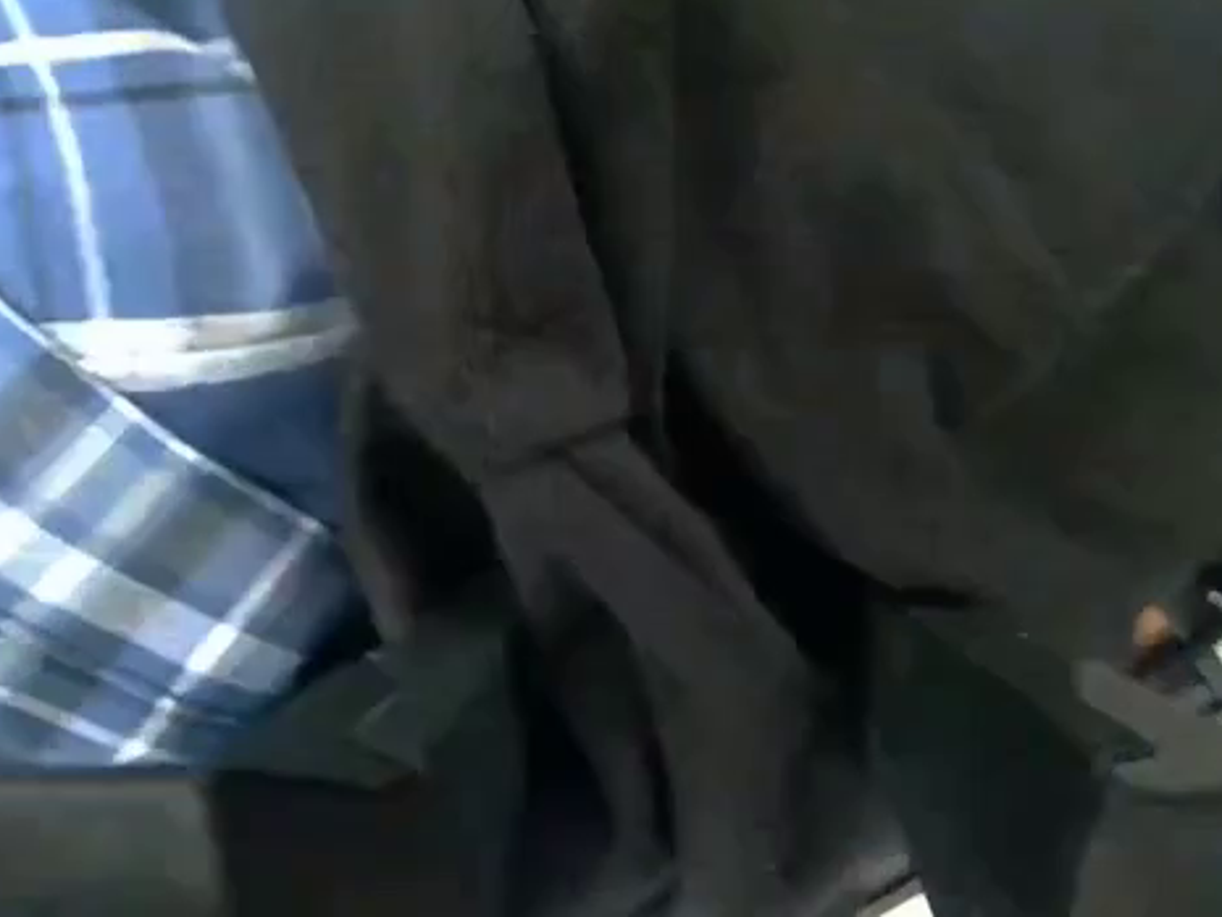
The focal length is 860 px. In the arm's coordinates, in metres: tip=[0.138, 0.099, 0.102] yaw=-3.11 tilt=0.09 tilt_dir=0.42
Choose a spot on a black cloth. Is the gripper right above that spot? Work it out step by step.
Black cloth: pixel (655, 576)
Where the gripper would land: (707, 589)
Error right in the image: about -0.006 m
Error up in the image: about 0.012 m
Image right, in the arm's axes = (cos(yaw), sin(yaw)) = (cos(-3.11), sin(-3.11)) = (-1.000, -0.032)
Image up, in the arm's axes = (-sin(yaw), cos(yaw)) = (0.032, -1.000)
Move = error right * image right + error up * image up = -0.006 * (-1.000, -0.032) + 0.012 * (0.032, -1.000) = (0.006, -0.012) m
New position = tip + move = (0.138, 0.099) + (0.006, -0.012) = (0.144, 0.087) m
Length of the move = sqrt(0.006^2 + (-0.012)^2) = 0.013 m
Lined up (within 0.02 m)? 0.013 < 0.02, so yes
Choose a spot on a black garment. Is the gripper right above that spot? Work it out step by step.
Black garment: pixel (842, 285)
Where the gripper would land: (707, 589)
Error right in the image: about 0.013 m
Error up in the image: about 0.039 m
Image right, in the arm's axes = (cos(yaw), sin(yaw)) = (cos(-3.11), sin(-3.11)) = (-1.000, -0.032)
Image up, in the arm's axes = (-sin(yaw), cos(yaw)) = (0.032, -1.000)
Move = error right * image right + error up * image up = 0.013 * (-1.000, -0.032) + 0.039 * (0.032, -1.000) = (-0.012, -0.039) m
New position = tip + move = (0.138, 0.099) + (-0.012, -0.039) = (0.126, 0.060) m
Length of the move = sqrt((-0.012)^2 + (-0.039)^2) = 0.041 m
Lined up (within 0.02 m)? 0.041 >= 0.02, so no
